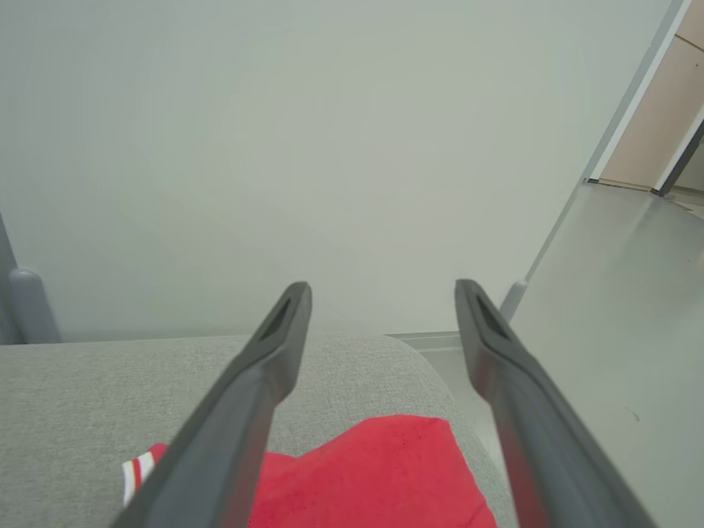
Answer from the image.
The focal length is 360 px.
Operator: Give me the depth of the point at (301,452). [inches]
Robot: 11 in
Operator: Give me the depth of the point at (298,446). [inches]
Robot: 11 in
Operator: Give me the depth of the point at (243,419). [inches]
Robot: 3 in
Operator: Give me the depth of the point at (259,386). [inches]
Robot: 3 in
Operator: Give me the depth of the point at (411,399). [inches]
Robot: 13 in
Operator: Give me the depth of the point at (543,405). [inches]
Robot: 3 in
